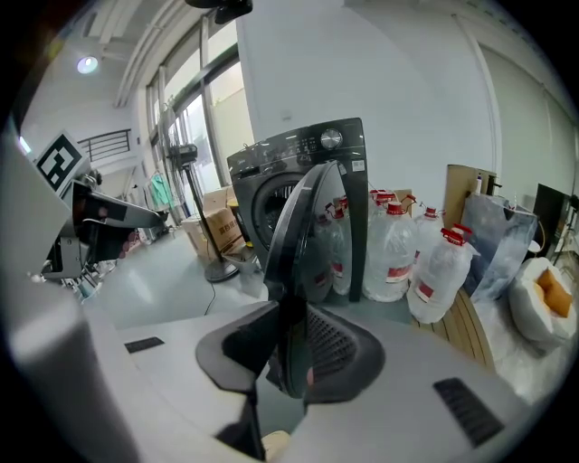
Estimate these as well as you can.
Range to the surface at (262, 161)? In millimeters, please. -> ~517 millimeters.
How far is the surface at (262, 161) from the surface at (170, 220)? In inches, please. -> ~170.3 inches.
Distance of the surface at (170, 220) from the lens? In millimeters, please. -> ~3176 millimeters.
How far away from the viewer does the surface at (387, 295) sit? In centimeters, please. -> ~63.7 centimeters.
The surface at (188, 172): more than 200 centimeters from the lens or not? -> No.
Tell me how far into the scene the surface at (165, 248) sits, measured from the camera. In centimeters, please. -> ~214.5 centimeters.
